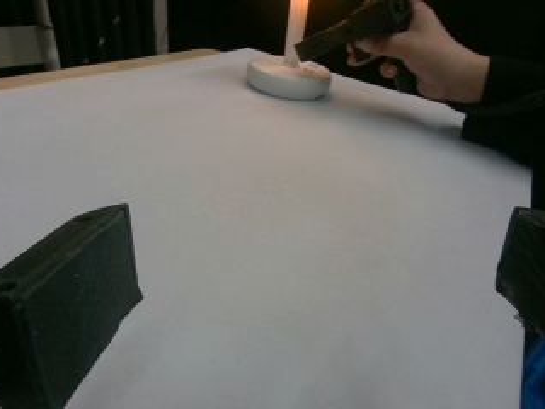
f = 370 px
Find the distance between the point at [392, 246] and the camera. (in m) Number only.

0.255

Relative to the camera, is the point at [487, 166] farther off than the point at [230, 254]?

yes

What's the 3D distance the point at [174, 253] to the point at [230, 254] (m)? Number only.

0.033

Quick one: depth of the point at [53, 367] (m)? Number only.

0.067

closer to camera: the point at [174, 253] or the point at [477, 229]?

point at [174, 253]

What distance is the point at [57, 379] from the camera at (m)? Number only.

0.067

